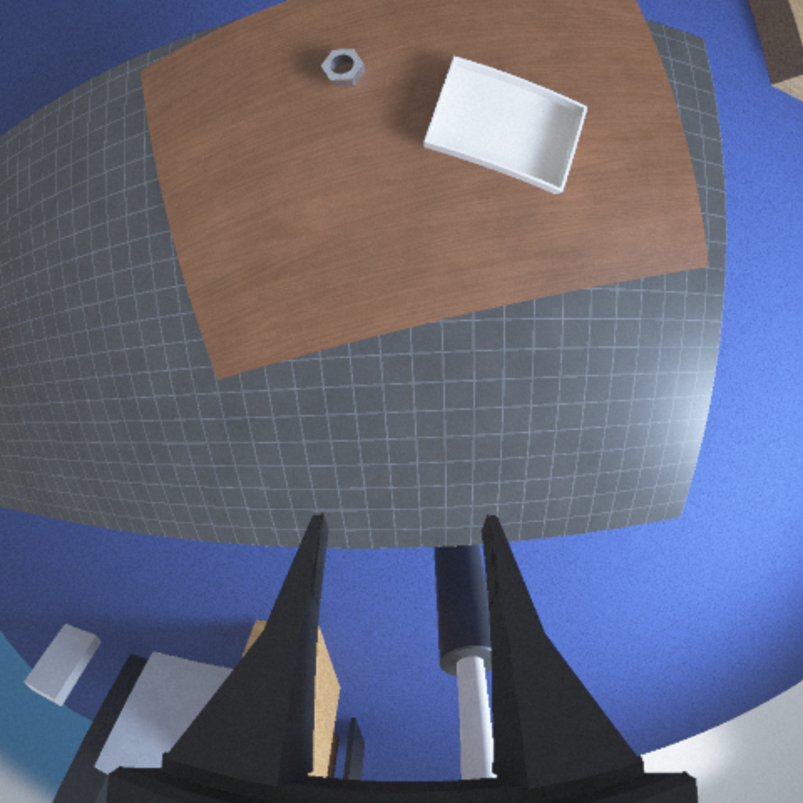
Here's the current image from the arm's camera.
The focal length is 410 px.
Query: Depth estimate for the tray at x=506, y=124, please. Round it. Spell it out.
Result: thirty centimetres
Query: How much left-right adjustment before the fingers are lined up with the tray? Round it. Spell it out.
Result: right by nine centimetres
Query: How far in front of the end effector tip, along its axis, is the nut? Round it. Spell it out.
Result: thirty-four centimetres
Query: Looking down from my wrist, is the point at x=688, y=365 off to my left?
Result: nope
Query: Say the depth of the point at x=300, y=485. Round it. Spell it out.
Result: forty-three centimetres
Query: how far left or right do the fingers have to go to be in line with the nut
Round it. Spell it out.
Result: left by six centimetres
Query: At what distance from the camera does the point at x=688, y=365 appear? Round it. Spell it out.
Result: thirty-seven centimetres
